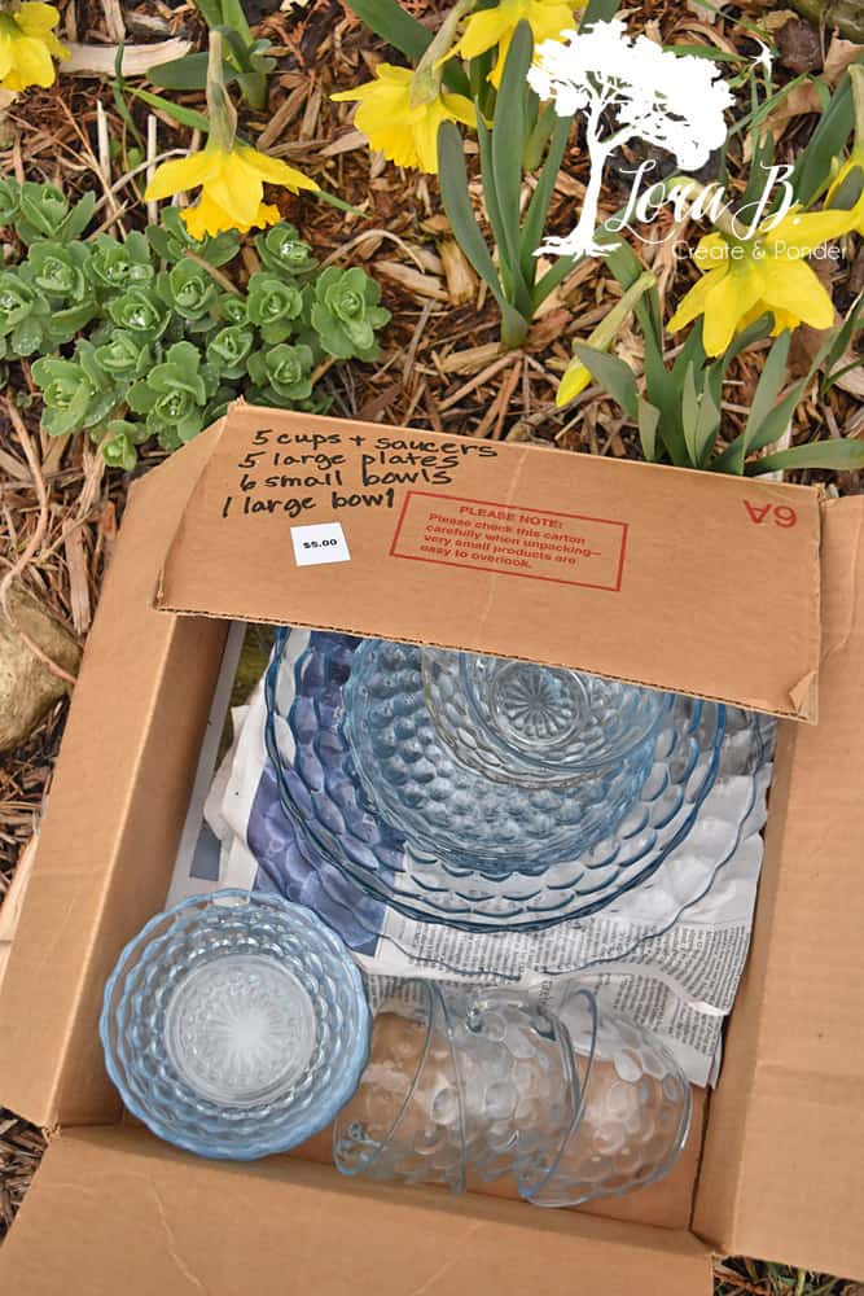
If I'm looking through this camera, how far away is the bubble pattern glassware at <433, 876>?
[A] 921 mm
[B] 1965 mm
[A] 921 mm
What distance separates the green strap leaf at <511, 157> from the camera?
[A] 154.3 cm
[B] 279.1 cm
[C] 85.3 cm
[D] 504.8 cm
[C] 85.3 cm
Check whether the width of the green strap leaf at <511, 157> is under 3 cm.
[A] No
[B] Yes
[B] Yes
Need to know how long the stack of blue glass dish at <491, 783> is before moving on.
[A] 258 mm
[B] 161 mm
[A] 258 mm
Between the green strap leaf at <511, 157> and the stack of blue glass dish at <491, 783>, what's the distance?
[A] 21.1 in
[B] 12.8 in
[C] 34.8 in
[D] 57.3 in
[B] 12.8 in
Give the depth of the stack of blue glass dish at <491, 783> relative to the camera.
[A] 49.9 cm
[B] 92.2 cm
[B] 92.2 cm
